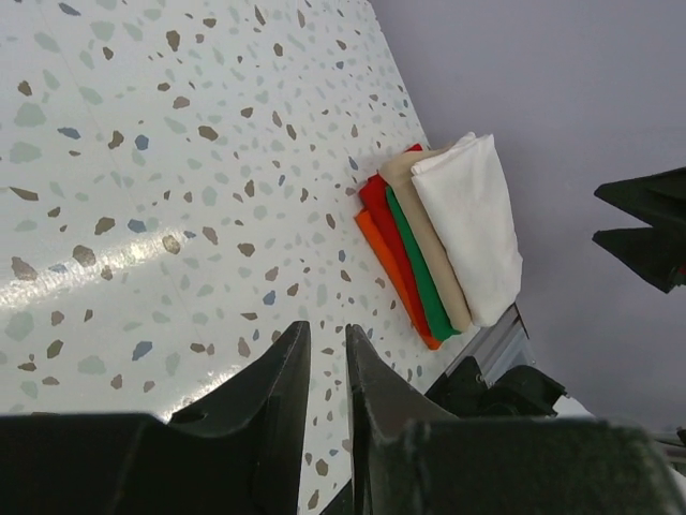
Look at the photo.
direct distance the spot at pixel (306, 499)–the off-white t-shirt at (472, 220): 15 inches.
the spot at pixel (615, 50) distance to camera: 22 inches.
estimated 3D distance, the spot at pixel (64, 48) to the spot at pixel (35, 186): 5 inches.
